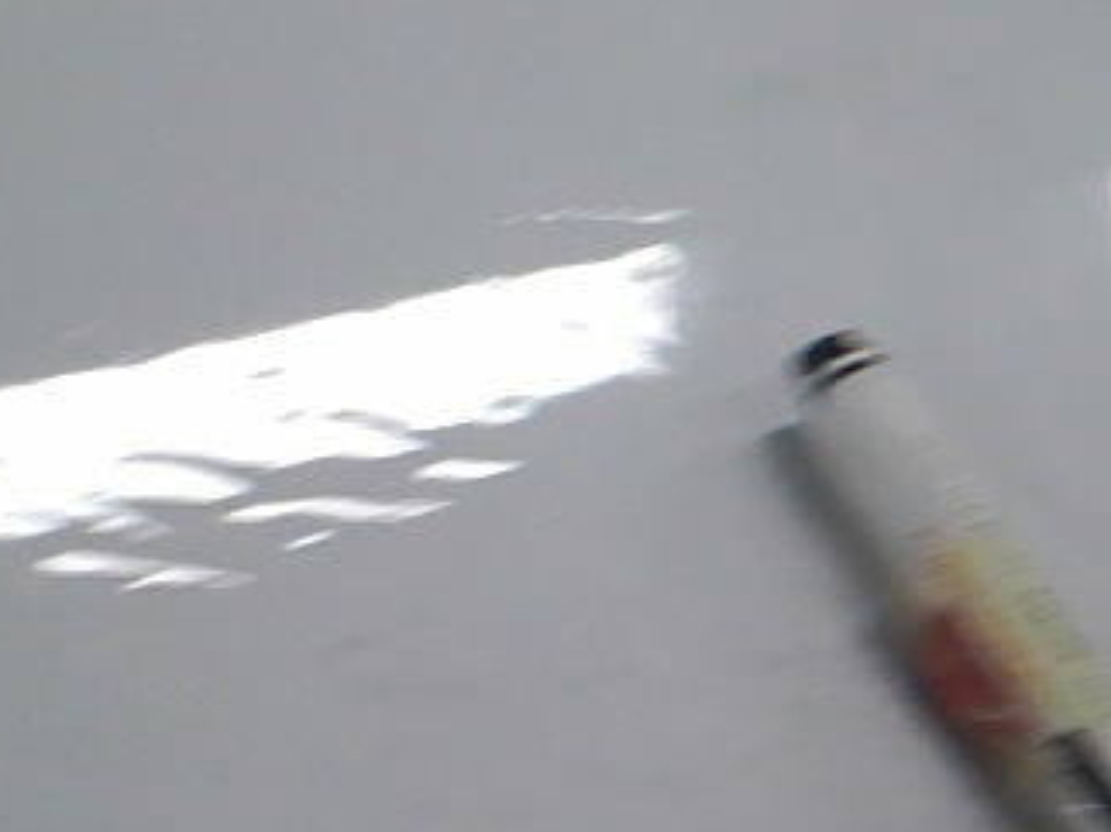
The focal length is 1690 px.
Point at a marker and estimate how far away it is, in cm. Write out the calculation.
Location: (999, 654)
Endpoints: (970, 748), (1095, 663)
Apparent span = sqrt((1095 - 970)^2 + (748 - 663)^2) = 151 px
Actual span ≈ 2.7 cm
Distance from the camera = focal length * actual span / apparent span = 1690 * 2.7 / 151 = 30.2 cm
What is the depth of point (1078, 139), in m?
0.38
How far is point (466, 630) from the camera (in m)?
0.27
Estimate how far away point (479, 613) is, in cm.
27.0
